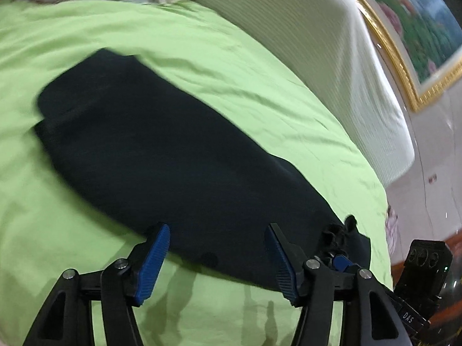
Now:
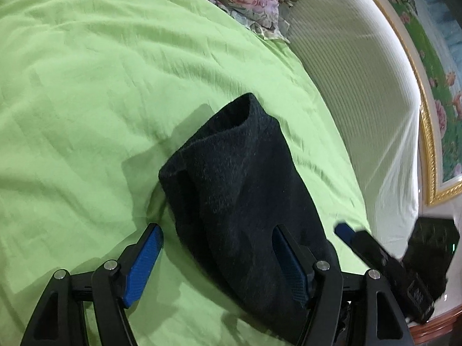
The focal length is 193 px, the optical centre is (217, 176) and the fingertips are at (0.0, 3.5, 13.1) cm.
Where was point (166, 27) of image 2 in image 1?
[50, 39]
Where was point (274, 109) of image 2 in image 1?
[171, 56]
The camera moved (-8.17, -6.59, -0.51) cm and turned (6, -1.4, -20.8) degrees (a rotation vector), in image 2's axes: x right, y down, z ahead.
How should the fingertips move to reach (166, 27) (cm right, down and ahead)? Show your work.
Match in image 1: (50, 39)
Lens distortion: too large to triangulate
Estimated depth: about 15.4 cm
Right of the camera: about -5.4 cm
Down from the camera: about -15.8 cm
From the fingertips = (right, down, depth) - fingertips = (-5.4, -15.8, 15.4) - (0.0, 3.5, 13.1) = (-5.4, -19.3, 2.3) cm
Is that point where the fingertips would close? no
